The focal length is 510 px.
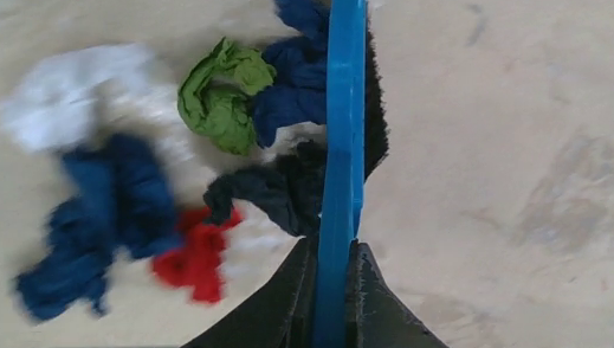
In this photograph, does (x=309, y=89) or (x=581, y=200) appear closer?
(x=309, y=89)

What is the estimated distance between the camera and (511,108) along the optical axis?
0.26m

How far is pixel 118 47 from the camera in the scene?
0.20 m

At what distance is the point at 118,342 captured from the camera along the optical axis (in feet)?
0.85

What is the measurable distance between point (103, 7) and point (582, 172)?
0.876 feet

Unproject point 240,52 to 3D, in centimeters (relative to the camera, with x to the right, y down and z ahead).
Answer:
(-2.5, -4.7, 20.2)

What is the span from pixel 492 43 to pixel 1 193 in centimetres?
21.9

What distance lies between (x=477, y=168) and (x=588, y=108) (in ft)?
0.24

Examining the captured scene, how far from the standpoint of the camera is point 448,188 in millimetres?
269

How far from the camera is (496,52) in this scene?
0.24 m

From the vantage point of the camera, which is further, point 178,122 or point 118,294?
point 118,294

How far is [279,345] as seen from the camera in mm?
77

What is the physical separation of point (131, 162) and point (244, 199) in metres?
0.05

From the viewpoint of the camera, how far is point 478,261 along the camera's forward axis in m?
0.30

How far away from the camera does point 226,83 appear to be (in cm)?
20.8

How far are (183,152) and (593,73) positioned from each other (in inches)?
8.43

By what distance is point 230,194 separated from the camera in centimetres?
22.2

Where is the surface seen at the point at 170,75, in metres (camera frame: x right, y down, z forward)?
(-0.052, -0.039, 0.204)

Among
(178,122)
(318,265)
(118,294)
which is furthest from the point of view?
(118,294)

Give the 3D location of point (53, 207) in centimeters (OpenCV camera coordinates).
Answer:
(-10.2, 1.4, 21.7)

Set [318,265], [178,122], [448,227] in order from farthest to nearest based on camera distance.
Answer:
[448,227] → [178,122] → [318,265]

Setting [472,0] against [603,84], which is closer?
[472,0]

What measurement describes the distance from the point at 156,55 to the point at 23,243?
0.10 meters
